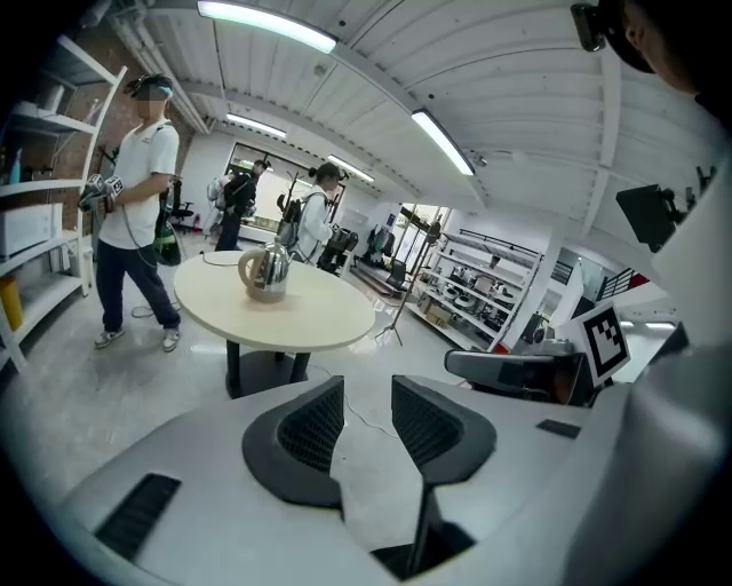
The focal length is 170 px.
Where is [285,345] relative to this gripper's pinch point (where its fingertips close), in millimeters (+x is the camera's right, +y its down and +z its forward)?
(-229, 84, 330)

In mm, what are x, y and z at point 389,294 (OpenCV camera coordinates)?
(596, -9, 4329)

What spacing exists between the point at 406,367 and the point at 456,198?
155.17 inches

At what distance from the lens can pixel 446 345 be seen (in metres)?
2.86

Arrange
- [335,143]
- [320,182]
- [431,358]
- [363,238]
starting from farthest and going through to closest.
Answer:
[363,238], [335,143], [431,358], [320,182]

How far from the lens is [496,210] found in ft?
9.12

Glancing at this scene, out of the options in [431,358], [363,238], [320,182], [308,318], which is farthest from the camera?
[363,238]

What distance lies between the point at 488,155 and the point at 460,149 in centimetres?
58.1

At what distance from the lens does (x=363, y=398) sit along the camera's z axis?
4.089 feet

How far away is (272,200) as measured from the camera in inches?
177.18

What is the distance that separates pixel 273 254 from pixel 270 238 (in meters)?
5.05

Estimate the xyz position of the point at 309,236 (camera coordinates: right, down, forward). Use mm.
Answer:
(-476, -497, 1377)

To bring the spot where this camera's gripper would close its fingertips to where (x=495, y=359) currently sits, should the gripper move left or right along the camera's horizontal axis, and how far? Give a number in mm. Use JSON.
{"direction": "right", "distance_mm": 115}

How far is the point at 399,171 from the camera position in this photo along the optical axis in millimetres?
3497

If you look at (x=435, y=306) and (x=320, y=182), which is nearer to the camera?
(x=320, y=182)

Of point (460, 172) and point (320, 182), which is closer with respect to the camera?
point (320, 182)

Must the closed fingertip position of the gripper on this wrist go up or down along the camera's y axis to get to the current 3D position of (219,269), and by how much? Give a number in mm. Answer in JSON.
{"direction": "up", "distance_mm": 174}

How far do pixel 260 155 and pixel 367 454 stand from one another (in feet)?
21.05

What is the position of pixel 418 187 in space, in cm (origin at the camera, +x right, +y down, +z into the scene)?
(136.4, -283.1, 399.2)

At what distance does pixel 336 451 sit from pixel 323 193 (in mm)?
1853

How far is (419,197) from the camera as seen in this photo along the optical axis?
14.248ft

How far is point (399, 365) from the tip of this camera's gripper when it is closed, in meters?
1.93

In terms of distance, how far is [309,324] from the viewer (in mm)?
583

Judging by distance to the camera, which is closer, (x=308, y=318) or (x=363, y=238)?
(x=308, y=318)

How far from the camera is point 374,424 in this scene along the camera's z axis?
1059mm

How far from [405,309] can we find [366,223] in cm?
340.3

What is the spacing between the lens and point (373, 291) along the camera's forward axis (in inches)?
170.15
